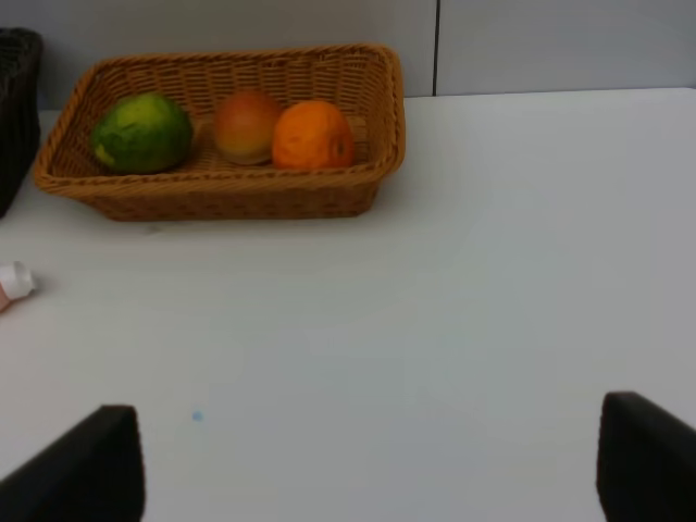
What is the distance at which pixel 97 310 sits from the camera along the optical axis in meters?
0.51

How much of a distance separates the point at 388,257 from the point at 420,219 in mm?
55

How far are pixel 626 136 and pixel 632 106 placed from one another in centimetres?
5.6

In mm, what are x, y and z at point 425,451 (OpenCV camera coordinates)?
(50, 117, 415)

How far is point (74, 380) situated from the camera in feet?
1.53

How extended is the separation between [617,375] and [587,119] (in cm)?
31.5

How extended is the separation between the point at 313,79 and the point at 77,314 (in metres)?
0.32

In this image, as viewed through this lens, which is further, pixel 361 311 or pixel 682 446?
pixel 361 311

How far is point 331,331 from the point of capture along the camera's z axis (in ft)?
1.60

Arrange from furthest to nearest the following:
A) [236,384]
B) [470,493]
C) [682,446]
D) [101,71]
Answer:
[101,71] > [236,384] > [470,493] > [682,446]

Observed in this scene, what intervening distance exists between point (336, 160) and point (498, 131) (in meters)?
0.20

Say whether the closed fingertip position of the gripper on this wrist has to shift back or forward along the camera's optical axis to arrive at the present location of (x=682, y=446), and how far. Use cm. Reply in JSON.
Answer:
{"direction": "back", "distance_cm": 2.5}

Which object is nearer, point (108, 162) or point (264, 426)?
point (264, 426)

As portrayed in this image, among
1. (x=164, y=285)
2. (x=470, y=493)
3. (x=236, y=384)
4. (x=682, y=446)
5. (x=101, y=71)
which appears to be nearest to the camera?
(x=682, y=446)

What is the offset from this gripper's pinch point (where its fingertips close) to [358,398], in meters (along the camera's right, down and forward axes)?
(0.004, 0.059, 0.325)

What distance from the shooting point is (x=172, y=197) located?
53.8 centimetres

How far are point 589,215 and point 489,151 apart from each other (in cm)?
12.0

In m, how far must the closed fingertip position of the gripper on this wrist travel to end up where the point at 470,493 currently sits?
0.30

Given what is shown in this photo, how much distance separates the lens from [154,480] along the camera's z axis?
0.41 meters

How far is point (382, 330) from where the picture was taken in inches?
19.11

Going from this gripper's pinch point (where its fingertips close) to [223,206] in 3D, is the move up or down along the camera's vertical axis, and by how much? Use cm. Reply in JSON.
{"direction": "up", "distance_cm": 8.2}

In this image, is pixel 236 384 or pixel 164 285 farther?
pixel 164 285

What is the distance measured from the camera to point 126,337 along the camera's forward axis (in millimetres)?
491

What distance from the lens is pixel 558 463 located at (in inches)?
15.98

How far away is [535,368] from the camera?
45.6cm

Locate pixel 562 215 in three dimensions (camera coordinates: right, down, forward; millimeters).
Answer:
(186, -43, 565)

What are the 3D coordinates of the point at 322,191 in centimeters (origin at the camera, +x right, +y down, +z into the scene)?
(-1.9, -6.1, 53.5)
